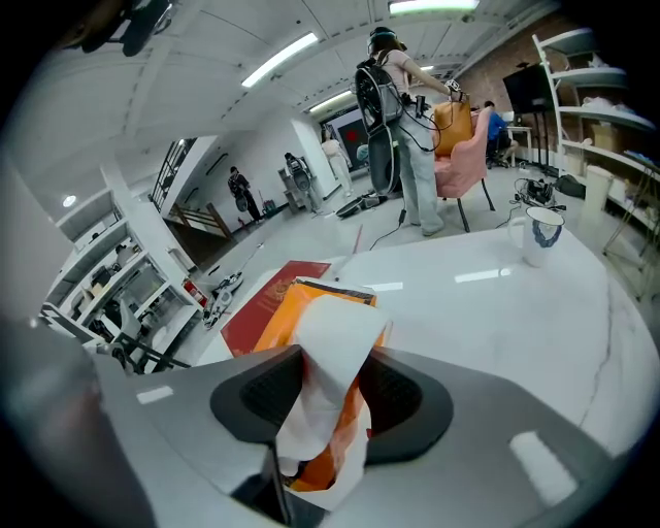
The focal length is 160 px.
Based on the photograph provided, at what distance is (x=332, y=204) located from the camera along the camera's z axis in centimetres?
317.4

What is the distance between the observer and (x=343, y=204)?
2.786 metres

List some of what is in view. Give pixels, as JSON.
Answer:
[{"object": "white table", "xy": [485, 310]}, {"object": "white tissue", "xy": [330, 335]}]

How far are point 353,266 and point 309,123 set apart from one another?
18.983ft

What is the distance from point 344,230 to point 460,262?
1567 mm

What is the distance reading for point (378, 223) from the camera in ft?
5.128

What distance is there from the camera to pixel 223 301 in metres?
1.444

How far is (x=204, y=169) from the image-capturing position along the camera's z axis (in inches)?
146.45

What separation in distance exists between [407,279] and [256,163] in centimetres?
507.2

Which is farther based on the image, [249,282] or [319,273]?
[249,282]

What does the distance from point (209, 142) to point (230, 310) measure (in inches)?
155.91

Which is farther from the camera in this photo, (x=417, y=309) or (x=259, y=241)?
(x=259, y=241)

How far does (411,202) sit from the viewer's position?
3.751 feet

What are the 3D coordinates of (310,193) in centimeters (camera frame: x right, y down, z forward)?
(-43.2, -174.2, 341.3)

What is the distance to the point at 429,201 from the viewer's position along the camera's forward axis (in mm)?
916

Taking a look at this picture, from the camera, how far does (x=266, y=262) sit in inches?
78.72

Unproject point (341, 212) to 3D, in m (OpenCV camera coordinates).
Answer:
(0.173, -0.771, 2.106)

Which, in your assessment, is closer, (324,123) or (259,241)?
(259,241)
